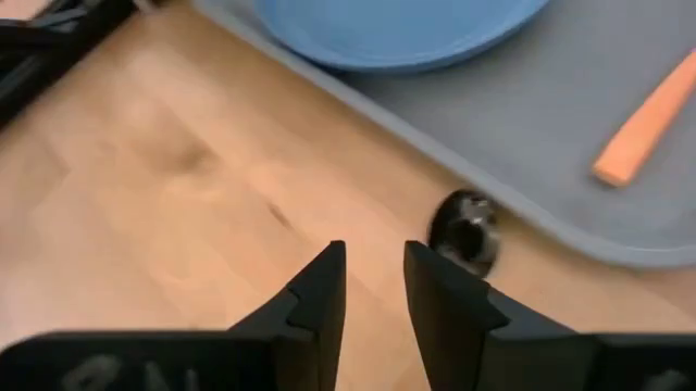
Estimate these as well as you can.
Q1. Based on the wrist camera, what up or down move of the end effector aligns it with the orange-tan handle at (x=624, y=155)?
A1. Up 0.8 centimetres.

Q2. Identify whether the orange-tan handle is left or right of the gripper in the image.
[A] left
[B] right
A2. [B]

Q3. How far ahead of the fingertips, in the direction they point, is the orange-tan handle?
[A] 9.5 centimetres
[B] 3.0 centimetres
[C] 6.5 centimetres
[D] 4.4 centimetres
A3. [A]

